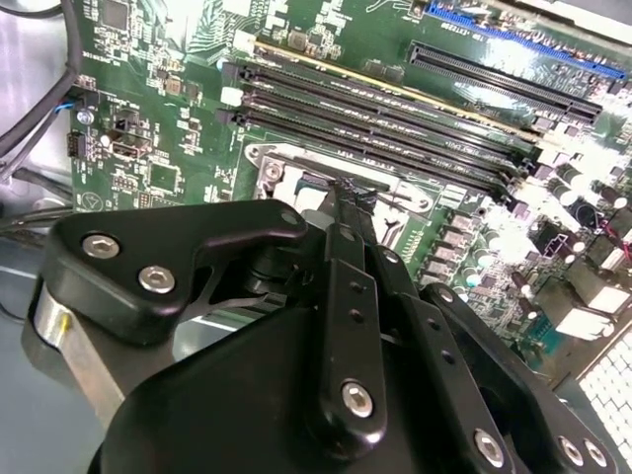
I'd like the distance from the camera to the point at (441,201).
about 21.1 centimeters

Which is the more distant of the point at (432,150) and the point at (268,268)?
the point at (432,150)

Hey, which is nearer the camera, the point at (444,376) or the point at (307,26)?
the point at (444,376)

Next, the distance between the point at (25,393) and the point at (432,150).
about 23.4 centimeters

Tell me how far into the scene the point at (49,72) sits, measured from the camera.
about 20.3 centimeters

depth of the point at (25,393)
about 19.0 centimeters

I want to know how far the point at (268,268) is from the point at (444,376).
about 5.2 centimeters

